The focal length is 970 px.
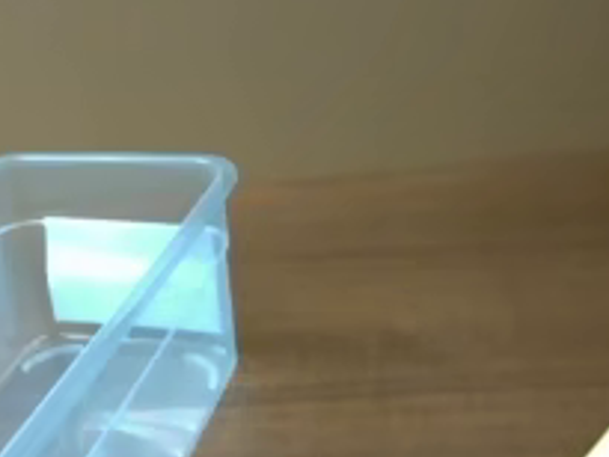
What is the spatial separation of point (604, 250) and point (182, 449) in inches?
9.95

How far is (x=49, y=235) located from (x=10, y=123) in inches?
6.83

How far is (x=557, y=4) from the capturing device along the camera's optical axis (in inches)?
22.94

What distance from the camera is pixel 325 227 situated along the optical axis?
1.856 ft

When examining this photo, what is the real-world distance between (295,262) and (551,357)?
0.512ft

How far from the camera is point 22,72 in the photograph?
0.587 m

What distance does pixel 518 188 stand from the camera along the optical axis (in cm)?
58.8

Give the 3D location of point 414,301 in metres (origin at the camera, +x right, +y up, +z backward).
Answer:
(0.054, -0.036, -0.483)

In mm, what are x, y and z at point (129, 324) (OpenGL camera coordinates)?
(-58, -31, -315)

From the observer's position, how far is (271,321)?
0.477m

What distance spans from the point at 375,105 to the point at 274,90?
0.064 meters

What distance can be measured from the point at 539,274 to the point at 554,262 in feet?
0.053

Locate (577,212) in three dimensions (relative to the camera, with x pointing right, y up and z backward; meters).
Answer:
(0.154, 0.010, -0.554)

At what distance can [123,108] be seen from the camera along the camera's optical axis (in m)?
0.602

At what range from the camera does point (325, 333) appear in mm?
465

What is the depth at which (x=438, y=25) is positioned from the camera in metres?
0.586

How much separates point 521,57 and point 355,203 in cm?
13.7

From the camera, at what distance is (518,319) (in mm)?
462
